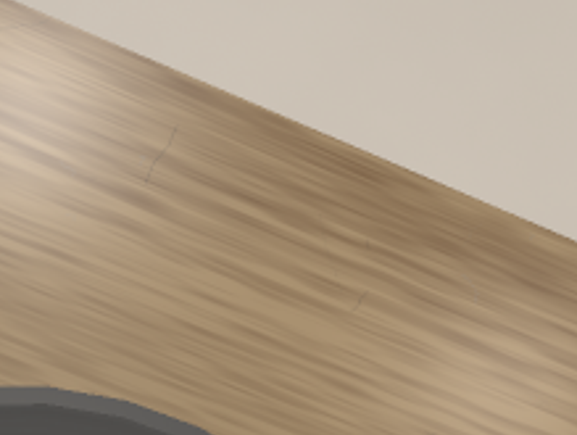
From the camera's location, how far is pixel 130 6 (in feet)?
0.728

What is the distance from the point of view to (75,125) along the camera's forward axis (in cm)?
21.1

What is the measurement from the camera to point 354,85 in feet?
0.758

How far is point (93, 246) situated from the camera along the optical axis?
8.09 inches
